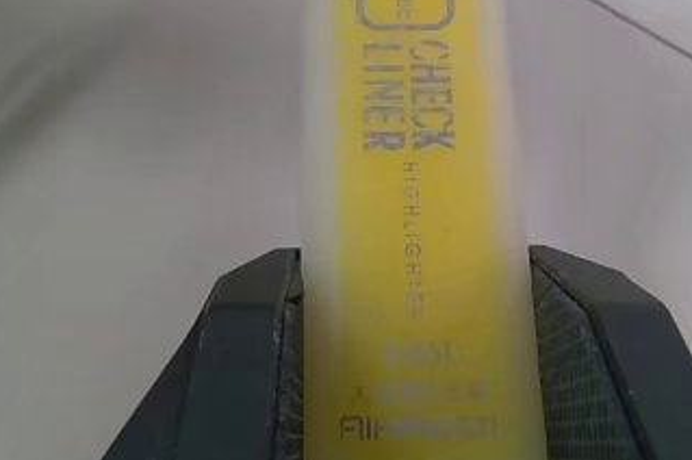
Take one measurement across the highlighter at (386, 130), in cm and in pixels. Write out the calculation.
Physical size ≈ 2.3 cm
Opposite edges: (306, 132), (512, 129)
Apparent size = √((512 - 306)² + (132 - 129)²) = 206 px
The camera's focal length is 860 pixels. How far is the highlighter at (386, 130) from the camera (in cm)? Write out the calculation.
Depth = focal length × physical size / apparent size = 860 × 2.3 / 206 = 9.6 cm
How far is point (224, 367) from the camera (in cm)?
6.9
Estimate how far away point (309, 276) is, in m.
0.089
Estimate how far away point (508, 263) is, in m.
0.088
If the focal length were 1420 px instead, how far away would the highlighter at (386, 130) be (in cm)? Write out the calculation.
Depth = focal length × physical size / apparent size = 1420 × 2.3 / 206 = 15.9 cm
